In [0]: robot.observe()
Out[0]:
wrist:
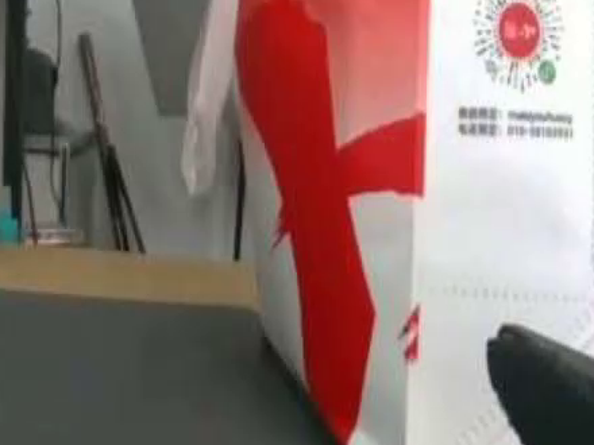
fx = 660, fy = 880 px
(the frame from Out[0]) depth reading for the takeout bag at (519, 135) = 34 cm.
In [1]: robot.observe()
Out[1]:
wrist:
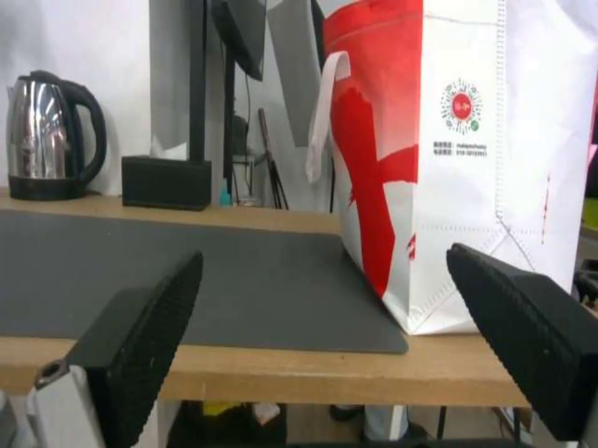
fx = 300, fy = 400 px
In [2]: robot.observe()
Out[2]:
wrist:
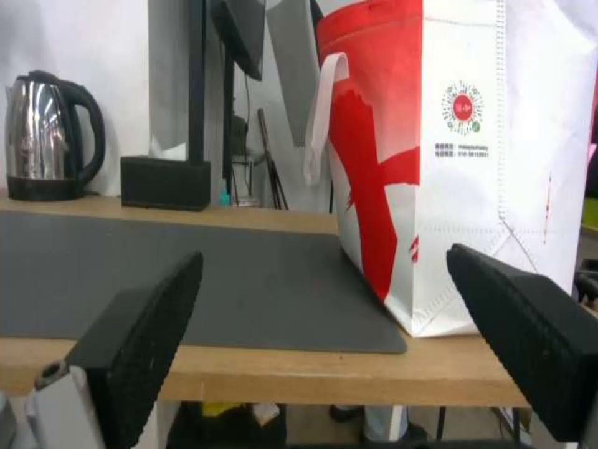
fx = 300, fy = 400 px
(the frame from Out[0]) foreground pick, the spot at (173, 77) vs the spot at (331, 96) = The spot at (331, 96).
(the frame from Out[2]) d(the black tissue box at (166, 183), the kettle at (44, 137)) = 28 cm.
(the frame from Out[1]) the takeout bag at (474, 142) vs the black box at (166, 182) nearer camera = The takeout bag.
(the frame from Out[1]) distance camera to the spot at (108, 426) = 7 cm.
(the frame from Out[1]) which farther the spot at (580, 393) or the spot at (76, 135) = The spot at (76, 135).
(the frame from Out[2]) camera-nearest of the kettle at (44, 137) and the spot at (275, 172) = The kettle at (44, 137).
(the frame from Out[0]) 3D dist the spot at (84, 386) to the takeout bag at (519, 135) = 29 cm.
